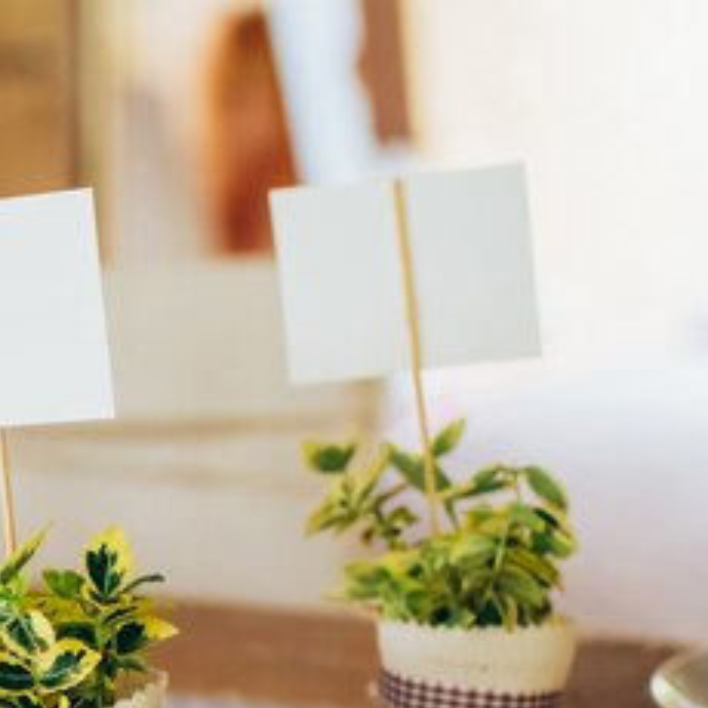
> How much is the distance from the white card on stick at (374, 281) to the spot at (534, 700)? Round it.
Approximately 0.2 m.
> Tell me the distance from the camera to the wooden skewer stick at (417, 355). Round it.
That's 1.7 m.
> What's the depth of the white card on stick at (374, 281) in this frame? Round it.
Around 1.7 m.
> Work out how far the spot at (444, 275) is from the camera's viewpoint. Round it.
The spot at (444, 275) sits about 1.7 m away.
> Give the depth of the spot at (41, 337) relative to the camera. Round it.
Estimated at 1.5 m.
